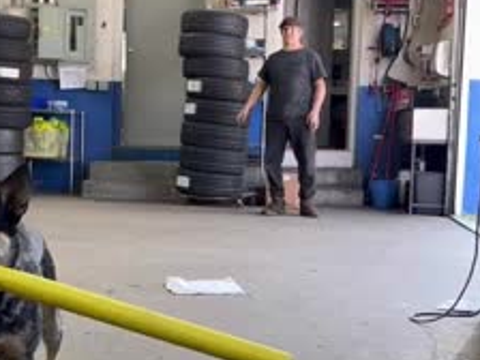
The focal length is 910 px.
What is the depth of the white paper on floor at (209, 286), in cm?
431.4
